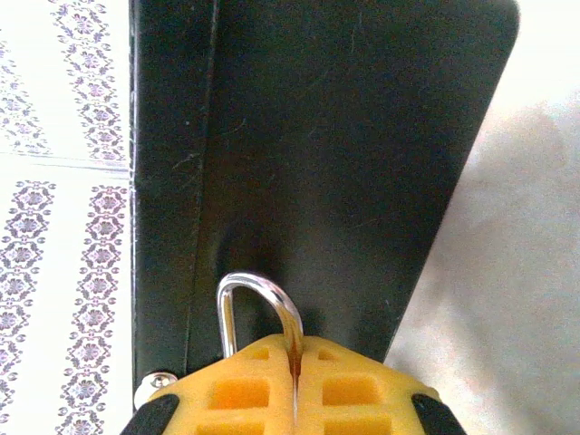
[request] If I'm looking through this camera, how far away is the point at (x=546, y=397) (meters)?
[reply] About 0.075 m
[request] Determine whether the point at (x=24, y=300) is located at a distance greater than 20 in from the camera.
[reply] Yes
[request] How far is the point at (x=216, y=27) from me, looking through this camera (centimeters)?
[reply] About 6.1 cm
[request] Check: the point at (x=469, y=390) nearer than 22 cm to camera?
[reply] Yes
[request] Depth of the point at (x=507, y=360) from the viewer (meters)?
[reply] About 0.084 m
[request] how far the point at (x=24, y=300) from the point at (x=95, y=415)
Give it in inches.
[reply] About 9.3 in
